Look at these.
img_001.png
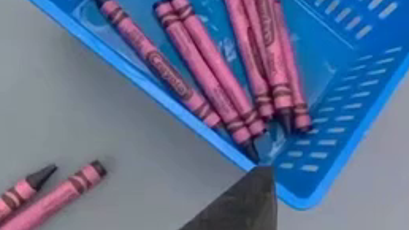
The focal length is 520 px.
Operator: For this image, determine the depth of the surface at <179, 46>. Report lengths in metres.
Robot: 0.253 metres or so.
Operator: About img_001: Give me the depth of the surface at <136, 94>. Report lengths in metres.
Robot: That's 0.258 metres.
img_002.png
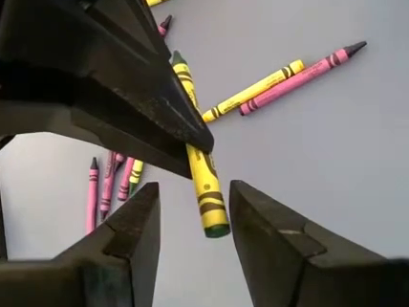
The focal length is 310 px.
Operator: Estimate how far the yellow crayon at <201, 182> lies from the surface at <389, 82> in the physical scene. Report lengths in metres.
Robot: Around 0.165 metres, point to point.
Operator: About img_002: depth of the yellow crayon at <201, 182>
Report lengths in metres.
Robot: Around 0.106 metres.
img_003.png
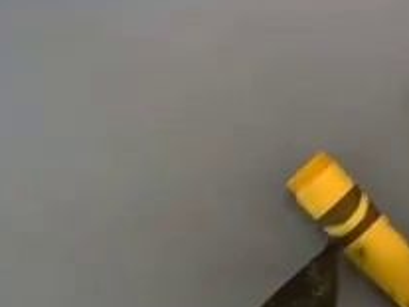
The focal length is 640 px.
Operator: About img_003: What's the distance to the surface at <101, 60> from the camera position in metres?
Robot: Its depth is about 0.110 metres.
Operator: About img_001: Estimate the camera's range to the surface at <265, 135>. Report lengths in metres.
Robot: Close to 0.255 metres.
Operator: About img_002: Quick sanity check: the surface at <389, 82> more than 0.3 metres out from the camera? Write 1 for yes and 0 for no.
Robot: 0
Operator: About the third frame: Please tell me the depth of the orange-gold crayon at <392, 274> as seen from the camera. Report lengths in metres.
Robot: Depth: 0.099 metres.
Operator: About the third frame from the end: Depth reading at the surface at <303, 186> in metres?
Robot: I'd estimate 0.212 metres.
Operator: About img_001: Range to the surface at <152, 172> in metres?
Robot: About 0.252 metres from the camera.
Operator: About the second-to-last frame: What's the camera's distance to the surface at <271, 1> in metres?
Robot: 0.246 metres, roughly.
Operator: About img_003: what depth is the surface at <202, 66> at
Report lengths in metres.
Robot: Roughly 0.108 metres from the viewpoint.
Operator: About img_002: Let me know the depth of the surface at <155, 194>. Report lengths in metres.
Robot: Roughly 0.093 metres.
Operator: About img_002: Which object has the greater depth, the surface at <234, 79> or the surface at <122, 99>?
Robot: The surface at <234, 79> is more distant.
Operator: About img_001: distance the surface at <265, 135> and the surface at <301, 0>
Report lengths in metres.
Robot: Close to 0.077 metres.
